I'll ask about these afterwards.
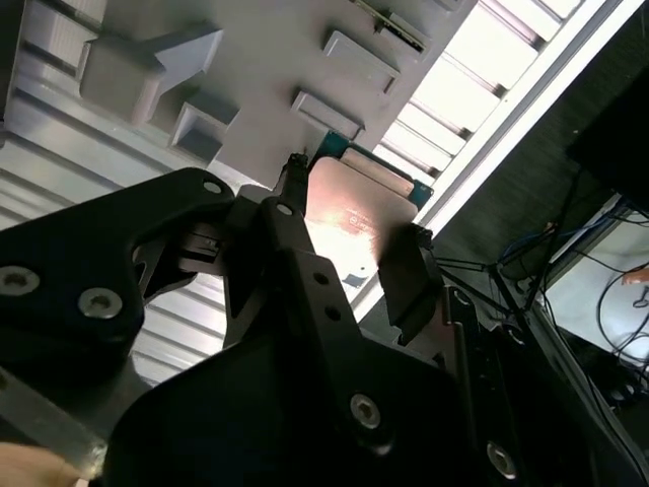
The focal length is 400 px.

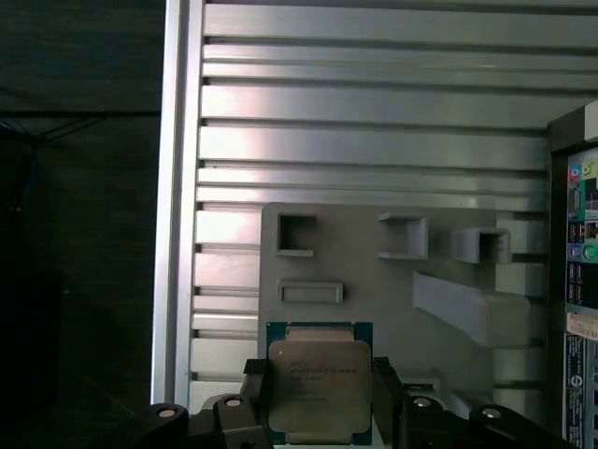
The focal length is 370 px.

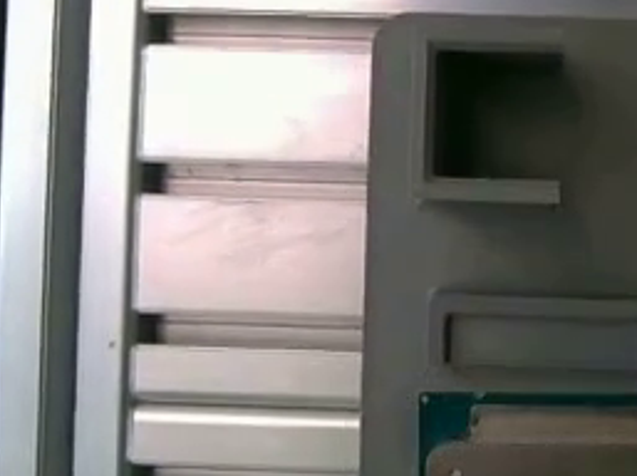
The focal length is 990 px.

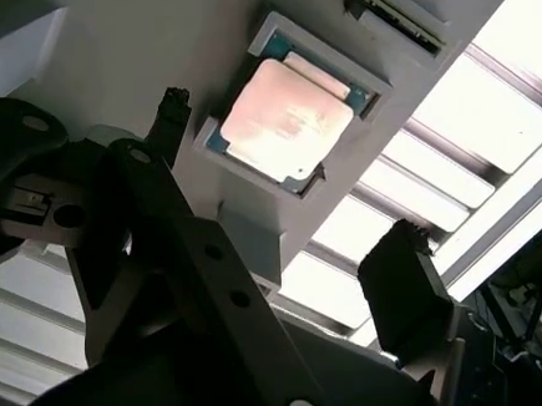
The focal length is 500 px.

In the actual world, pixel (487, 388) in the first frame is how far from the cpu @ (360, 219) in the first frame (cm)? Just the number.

7.8

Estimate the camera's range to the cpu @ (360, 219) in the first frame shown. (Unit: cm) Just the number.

14.7

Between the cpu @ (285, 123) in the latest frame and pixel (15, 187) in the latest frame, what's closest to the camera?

pixel (15, 187) in the latest frame

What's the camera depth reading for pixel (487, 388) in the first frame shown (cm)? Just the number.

8.1

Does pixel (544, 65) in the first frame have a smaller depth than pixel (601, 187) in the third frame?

no

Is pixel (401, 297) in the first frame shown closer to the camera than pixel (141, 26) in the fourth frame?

yes

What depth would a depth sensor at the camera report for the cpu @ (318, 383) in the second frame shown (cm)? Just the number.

15.1

